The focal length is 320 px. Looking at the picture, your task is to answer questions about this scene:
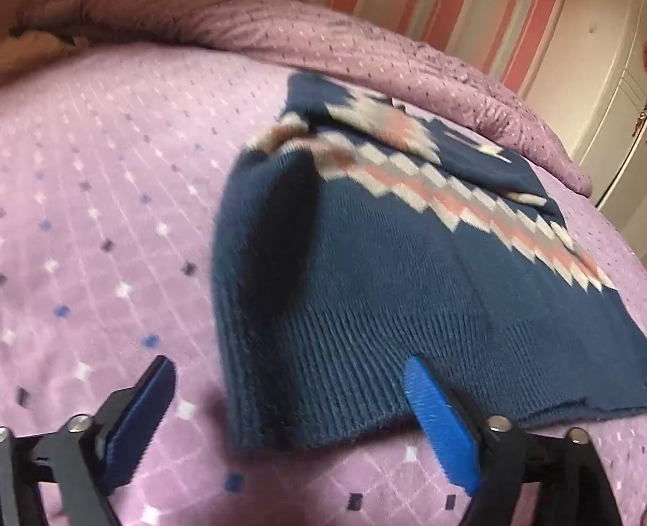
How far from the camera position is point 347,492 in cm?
10.9

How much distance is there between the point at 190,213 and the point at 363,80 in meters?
0.666

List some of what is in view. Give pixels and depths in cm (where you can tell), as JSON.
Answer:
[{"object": "navy knitted sweater", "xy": [367, 304], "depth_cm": 17.2}, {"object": "purple bedspread", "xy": [56, 253], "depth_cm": 13.4}, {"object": "white wardrobe", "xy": [626, 97]}]

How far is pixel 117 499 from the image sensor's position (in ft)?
0.256

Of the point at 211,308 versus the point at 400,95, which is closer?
the point at 211,308

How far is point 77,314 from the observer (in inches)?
4.67

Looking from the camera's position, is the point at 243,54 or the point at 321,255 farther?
the point at 243,54

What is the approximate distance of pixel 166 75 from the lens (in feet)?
1.418

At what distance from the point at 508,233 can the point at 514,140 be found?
68.7cm

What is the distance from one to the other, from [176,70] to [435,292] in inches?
22.28

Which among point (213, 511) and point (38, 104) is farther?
point (38, 104)

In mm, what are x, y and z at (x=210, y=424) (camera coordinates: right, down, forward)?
(-45, 65, 112)

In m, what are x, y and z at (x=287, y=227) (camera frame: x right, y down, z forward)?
(-0.020, -0.020, 0.180)

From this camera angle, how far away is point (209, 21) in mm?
582

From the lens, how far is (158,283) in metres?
0.148

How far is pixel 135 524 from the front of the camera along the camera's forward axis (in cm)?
7.4

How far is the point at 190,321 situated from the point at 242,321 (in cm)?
3.5

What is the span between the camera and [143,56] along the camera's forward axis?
20.11 inches
